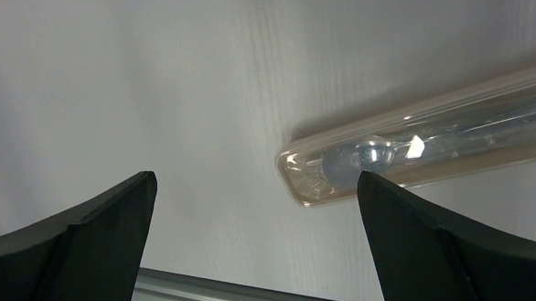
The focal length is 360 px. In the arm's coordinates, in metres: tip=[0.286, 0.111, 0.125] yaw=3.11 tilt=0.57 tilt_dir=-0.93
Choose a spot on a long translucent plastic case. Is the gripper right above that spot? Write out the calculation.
Long translucent plastic case: pixel (487, 125)
Where the gripper would land: (319, 94)
Error right in the image ≈ 0.101 m
Error up in the image ≈ -0.004 m
Image right, in the arm's axes = (cos(yaw), sin(yaw)) = (cos(3.11), sin(3.11)) = (-1.000, 0.032)
Image up, in the arm's axes = (-sin(yaw), cos(yaw)) = (-0.032, -1.000)
Move = error right × image right + error up × image up = 0.101 × (-1.000, 0.032) + (-0.004) × (-0.032, -1.000) = (-0.101, 0.007) m
Target = tip + move = (0.286, 0.111) + (-0.101, 0.007) = (0.185, 0.118) m
Length of the move = √((-0.101)² + 0.007²) = 0.101 m
Lined up (within 0.02 m)? 0.101 ≥ 0.02, so no
